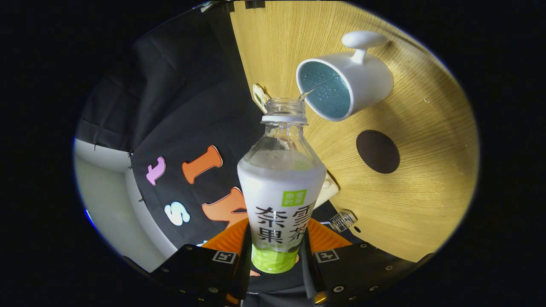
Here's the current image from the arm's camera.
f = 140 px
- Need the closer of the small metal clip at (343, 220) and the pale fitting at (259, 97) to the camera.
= small metal clip
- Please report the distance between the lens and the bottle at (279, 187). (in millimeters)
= 70
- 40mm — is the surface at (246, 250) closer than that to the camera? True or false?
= false
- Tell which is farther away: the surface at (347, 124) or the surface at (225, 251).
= surface at (347, 124)
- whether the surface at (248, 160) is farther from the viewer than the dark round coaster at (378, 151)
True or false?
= false
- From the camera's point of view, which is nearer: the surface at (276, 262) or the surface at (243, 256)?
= surface at (243, 256)
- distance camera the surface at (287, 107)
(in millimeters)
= 81
